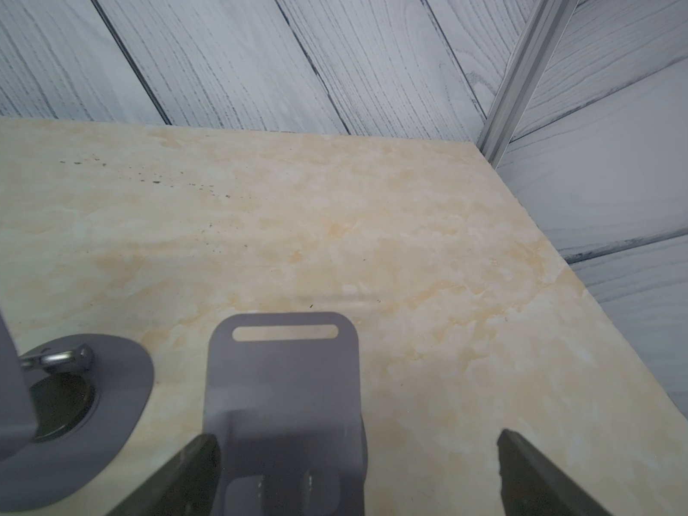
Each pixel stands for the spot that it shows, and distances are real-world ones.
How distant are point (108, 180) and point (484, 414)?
35.8cm

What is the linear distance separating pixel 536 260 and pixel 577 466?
16.4cm

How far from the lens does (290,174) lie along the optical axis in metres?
0.32

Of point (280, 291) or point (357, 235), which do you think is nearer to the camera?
point (280, 291)

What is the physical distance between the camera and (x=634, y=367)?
7.93 inches

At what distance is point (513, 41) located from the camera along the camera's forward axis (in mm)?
353

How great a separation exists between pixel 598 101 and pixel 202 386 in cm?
44.1

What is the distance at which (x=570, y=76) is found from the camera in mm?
337

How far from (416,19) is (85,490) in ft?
1.48

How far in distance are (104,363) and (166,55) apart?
31.6 centimetres

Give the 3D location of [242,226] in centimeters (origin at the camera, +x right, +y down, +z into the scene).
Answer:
(-8.7, -2.4, 25.7)

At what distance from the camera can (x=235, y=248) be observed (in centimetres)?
24.0

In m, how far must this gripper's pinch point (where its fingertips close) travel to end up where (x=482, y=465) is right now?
0.11

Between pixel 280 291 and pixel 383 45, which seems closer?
pixel 280 291

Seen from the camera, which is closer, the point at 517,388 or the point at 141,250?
the point at 517,388

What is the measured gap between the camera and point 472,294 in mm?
232

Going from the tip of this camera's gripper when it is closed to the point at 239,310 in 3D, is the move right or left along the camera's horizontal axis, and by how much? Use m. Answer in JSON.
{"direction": "left", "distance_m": 0.078}

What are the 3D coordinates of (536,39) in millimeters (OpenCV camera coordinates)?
(235, -247, 352)

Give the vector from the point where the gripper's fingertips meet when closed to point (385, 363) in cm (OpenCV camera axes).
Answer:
(2.1, 1.0, 9.5)

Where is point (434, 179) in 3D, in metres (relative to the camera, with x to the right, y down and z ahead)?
(0.110, -0.086, 0.345)

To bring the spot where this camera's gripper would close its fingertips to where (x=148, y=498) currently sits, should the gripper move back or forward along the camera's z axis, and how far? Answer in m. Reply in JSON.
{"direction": "back", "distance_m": 0.026}

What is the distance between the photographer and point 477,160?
388 millimetres

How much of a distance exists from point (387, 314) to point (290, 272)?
81 millimetres

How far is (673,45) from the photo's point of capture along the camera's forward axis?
24.6 cm

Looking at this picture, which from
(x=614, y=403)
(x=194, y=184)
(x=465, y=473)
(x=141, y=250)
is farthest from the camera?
(x=194, y=184)

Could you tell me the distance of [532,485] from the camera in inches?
2.69

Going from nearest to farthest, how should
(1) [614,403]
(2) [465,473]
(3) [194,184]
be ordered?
1. (2) [465,473]
2. (1) [614,403]
3. (3) [194,184]
